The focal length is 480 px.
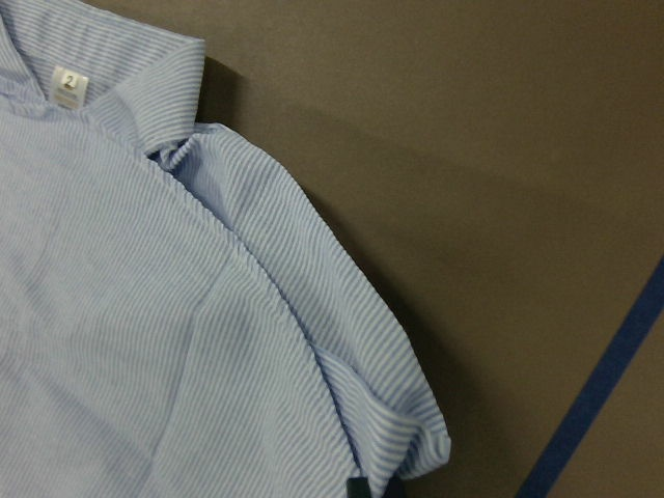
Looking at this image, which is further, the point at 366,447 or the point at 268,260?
the point at 268,260

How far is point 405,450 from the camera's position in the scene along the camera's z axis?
15.8 centimetres

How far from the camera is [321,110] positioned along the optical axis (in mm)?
218

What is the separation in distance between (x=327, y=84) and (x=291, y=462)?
0.160 m

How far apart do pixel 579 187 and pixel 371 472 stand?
0.439 ft

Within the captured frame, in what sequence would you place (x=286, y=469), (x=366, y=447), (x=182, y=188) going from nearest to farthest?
(x=366, y=447) → (x=286, y=469) → (x=182, y=188)

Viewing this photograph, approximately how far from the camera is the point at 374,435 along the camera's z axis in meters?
0.158

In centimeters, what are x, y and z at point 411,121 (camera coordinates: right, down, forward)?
(3.3, -5.4, 20.6)

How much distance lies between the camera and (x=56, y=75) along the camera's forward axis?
0.240 meters

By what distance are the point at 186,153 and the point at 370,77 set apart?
0.088 meters

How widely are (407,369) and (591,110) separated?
125 millimetres

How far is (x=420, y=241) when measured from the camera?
20.7cm

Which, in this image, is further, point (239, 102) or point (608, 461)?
point (239, 102)

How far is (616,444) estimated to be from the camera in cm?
19.0

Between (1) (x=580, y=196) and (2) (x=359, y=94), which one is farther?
(2) (x=359, y=94)

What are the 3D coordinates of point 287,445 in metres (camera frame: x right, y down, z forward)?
(-0.018, 0.078, 0.190)

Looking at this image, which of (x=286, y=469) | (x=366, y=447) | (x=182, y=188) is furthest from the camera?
(x=182, y=188)

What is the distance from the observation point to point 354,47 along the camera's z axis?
212 millimetres

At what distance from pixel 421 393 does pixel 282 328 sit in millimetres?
62

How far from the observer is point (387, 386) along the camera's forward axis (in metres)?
0.166

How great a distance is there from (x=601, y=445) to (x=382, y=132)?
0.514 ft

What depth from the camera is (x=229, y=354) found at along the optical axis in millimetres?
205

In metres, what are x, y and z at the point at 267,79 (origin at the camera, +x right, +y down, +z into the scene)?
(-0.031, -0.079, 0.224)
